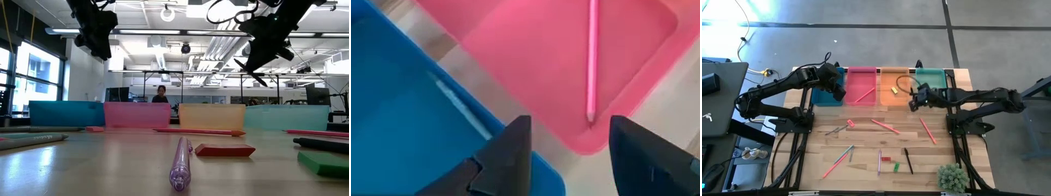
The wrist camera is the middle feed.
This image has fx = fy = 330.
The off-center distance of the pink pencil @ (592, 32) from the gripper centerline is 0.033 m right.
